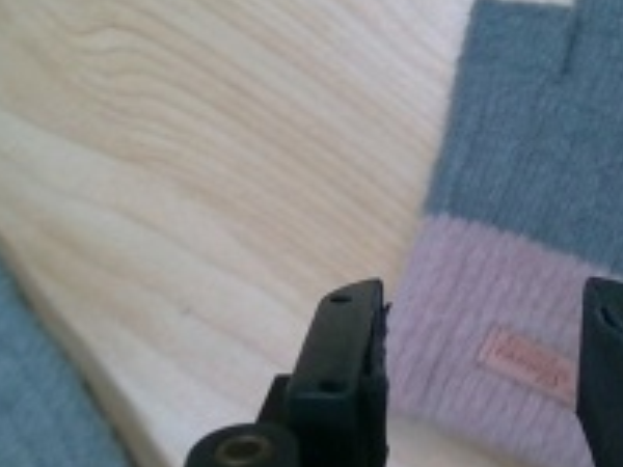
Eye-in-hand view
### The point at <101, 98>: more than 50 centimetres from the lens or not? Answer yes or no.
no

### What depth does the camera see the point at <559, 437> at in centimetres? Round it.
Somewhere near 15 centimetres.

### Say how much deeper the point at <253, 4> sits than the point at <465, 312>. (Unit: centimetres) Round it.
Roughly 6 centimetres.

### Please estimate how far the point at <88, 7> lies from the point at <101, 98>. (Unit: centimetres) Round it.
About 3 centimetres, straight-line.

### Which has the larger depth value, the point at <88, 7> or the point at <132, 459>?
My answer is the point at <88, 7>.

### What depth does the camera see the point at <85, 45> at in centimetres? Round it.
It's roughly 23 centimetres from the lens.

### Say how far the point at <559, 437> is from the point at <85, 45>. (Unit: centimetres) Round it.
About 19 centimetres, straight-line.

